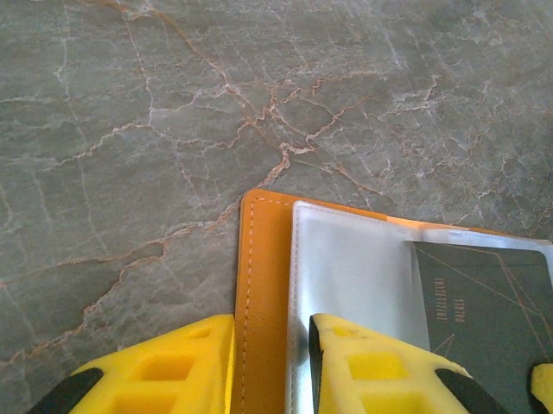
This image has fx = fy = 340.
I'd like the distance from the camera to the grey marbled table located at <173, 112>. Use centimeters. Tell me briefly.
Maybe 10.6 cm.
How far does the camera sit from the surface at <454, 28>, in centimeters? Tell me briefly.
The camera is 19.7 cm from the surface at <454, 28>.
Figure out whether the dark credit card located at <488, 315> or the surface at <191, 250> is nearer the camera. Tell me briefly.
The surface at <191, 250> is nearer the lens.
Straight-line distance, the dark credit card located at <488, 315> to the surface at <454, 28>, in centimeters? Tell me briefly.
It comes to 16.4 cm.
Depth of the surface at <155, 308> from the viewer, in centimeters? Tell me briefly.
I'd say 9.0 cm.
